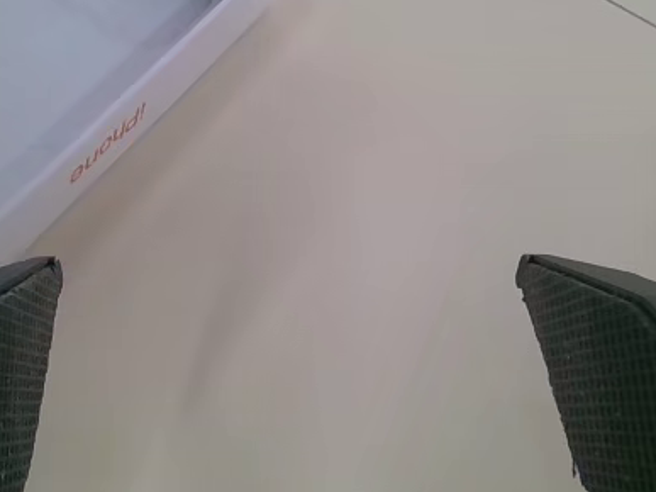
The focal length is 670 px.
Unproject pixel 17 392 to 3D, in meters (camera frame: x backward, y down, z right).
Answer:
(-0.077, 0.018, -0.038)

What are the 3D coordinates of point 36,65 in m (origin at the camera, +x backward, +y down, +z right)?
(-0.196, -0.056, -0.090)

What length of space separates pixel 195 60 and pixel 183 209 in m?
0.046

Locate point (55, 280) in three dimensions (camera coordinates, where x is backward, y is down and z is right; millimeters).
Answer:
(-93, 5, -40)

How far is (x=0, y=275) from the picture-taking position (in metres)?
0.081

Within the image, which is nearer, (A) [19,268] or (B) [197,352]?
(A) [19,268]

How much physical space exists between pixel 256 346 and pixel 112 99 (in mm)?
89

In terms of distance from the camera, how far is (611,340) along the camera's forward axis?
83 millimetres

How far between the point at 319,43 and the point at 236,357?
0.126 metres

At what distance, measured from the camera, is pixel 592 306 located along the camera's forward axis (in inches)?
3.42

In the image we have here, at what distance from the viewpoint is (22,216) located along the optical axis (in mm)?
152

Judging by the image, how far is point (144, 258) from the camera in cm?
17.9

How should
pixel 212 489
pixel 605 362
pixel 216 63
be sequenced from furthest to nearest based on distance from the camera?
pixel 216 63 → pixel 212 489 → pixel 605 362

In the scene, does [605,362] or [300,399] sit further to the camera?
[300,399]

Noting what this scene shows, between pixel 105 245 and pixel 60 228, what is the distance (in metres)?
0.013

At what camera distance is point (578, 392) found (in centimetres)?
9.1

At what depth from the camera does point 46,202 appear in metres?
0.159

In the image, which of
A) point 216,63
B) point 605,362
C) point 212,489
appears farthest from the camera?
point 216,63

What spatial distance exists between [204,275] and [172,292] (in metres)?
0.011

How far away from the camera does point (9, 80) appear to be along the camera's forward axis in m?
0.190

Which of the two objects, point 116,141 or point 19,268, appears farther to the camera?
point 116,141

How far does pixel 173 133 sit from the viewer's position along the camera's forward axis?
0.664ft
